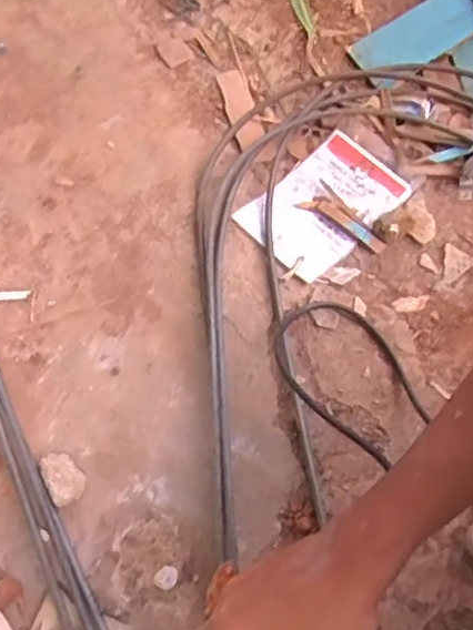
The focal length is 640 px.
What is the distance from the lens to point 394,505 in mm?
348

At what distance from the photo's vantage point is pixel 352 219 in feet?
2.164

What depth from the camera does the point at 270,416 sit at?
57.6cm

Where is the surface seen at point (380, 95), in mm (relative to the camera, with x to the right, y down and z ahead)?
(161, -246, 708)

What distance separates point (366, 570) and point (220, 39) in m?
0.652

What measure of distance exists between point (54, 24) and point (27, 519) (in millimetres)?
577

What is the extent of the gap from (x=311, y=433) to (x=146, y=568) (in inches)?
7.11

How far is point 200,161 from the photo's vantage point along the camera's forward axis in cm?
68.9

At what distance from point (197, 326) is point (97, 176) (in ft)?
0.679

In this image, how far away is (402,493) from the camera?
34.9cm

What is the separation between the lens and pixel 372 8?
0.780 meters

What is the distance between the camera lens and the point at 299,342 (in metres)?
0.606

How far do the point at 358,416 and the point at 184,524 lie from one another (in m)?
0.179

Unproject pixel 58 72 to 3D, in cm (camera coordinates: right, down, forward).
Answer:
(-20.9, -28.4, 73.3)

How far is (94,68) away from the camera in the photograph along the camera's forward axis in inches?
28.65

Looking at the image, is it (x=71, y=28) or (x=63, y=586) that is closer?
(x=63, y=586)

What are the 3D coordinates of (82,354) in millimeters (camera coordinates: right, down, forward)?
(-147, 37, 608)

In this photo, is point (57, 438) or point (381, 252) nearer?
point (57, 438)

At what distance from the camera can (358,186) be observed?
2.230 ft

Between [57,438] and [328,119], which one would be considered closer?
[57,438]

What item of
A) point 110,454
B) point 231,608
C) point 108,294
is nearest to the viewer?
point 231,608

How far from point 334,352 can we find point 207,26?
0.454 meters

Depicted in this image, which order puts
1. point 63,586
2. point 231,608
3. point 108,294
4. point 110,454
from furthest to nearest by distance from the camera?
1. point 108,294
2. point 110,454
3. point 63,586
4. point 231,608
